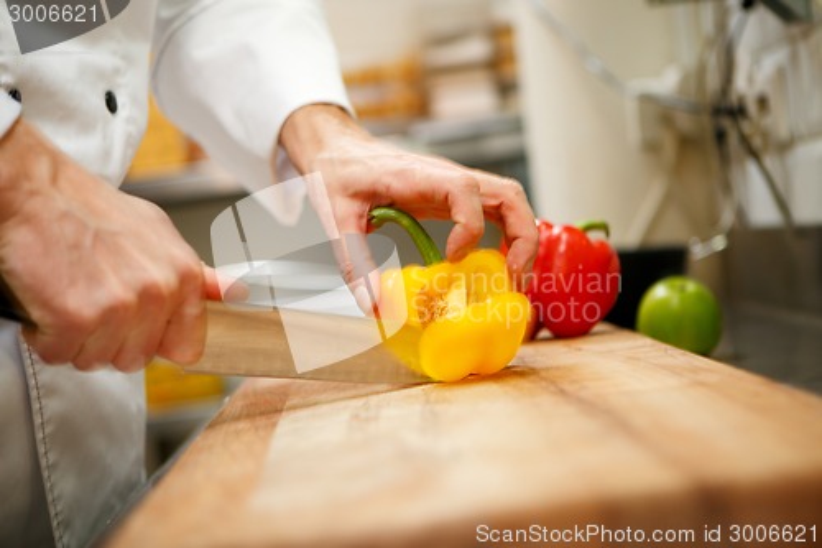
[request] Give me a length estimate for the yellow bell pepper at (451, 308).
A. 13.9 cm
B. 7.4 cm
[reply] A
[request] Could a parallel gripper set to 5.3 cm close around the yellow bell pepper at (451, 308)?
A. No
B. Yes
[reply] A
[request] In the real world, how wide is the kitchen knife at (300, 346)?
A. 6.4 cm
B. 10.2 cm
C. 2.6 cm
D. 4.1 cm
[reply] D
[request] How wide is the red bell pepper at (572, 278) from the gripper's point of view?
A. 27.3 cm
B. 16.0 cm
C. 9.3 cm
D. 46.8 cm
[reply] C
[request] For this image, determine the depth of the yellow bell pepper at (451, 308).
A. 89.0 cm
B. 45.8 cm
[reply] A
